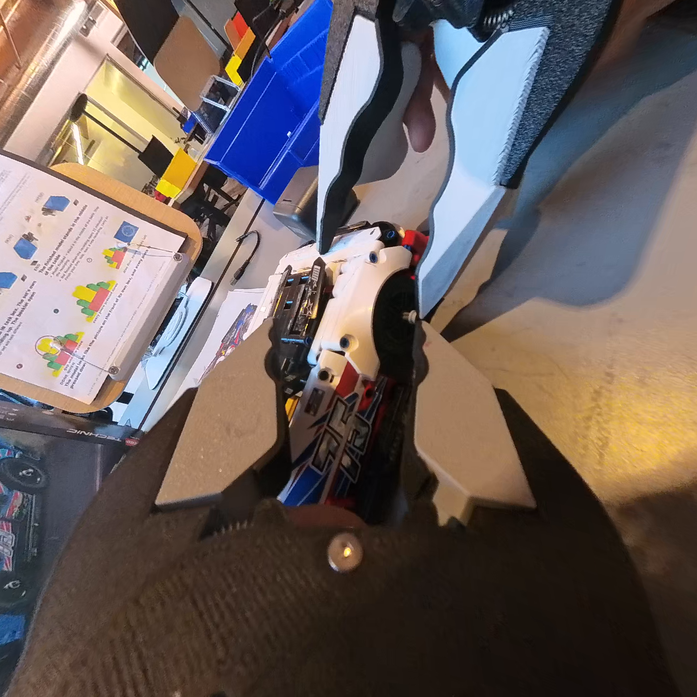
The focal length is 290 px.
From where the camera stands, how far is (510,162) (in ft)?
0.323

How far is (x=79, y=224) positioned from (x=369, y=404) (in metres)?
0.550

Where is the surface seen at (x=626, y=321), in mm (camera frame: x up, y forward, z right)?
(10, 111, 106)

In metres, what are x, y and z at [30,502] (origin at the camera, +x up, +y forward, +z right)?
(-0.184, 0.351, -0.381)

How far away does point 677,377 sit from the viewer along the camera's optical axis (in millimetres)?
96

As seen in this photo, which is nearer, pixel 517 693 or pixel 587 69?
pixel 517 693

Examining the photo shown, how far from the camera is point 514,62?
9.0 centimetres

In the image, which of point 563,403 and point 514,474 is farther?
point 563,403

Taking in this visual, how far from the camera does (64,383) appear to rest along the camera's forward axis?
41.5 centimetres

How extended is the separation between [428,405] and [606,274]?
4.09 inches

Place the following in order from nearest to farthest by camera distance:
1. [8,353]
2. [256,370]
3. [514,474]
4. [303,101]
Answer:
[514,474] → [256,370] → [8,353] → [303,101]

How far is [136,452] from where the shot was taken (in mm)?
71

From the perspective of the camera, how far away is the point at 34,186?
430 mm

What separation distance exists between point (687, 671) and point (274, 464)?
0.385 ft

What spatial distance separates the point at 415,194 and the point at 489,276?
0.115m

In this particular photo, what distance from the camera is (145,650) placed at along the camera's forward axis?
0.040 m

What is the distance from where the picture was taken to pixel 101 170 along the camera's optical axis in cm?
496.5

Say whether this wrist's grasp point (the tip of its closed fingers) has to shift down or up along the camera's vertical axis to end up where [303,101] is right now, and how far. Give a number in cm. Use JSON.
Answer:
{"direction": "up", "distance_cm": 44.5}

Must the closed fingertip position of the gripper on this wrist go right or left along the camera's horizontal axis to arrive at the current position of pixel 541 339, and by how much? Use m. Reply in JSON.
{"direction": "right", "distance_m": 0.085}

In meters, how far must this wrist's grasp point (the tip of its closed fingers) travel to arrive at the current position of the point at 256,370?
0.067

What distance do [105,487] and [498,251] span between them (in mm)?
187

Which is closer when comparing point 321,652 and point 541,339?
point 321,652

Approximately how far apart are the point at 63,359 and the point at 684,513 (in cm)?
60.6

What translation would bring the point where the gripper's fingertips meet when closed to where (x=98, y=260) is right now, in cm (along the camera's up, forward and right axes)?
(11.8, 28.9, -37.7)

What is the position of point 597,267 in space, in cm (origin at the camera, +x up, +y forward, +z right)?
(3.4, 12.5, 10.6)

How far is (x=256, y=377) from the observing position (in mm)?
94

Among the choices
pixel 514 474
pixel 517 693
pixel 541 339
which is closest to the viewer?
pixel 517 693
